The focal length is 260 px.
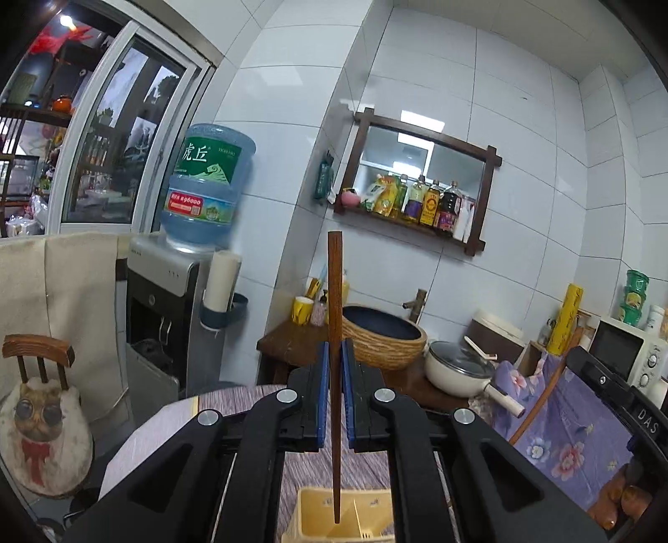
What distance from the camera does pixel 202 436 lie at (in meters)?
0.058

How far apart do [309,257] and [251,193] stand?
0.440 meters

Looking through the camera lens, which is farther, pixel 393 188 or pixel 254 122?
pixel 393 188

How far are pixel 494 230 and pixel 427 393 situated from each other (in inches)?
33.73

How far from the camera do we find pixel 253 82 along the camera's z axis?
2.649ft

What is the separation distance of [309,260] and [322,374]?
44.52 inches

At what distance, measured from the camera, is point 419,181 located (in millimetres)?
1065

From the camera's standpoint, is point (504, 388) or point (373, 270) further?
point (373, 270)

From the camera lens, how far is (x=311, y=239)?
1.144 meters

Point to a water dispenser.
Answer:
(166, 309)

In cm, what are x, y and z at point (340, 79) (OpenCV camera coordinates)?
(2.0, -78.0, 77.1)

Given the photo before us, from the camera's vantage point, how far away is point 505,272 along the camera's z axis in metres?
1.101

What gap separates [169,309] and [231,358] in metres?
0.390

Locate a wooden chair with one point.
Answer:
(42,417)

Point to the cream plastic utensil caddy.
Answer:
(363, 518)

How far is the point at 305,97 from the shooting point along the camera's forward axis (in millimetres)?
782

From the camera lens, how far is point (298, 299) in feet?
3.709

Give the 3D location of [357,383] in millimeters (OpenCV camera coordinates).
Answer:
(8, 38, 89)

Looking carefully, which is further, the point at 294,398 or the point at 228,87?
the point at 228,87

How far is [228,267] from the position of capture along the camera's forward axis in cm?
68.2

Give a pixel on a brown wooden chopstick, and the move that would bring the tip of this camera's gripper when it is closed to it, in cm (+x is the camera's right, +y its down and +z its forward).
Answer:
(335, 317), offset (0.0, -1.8, -1.7)
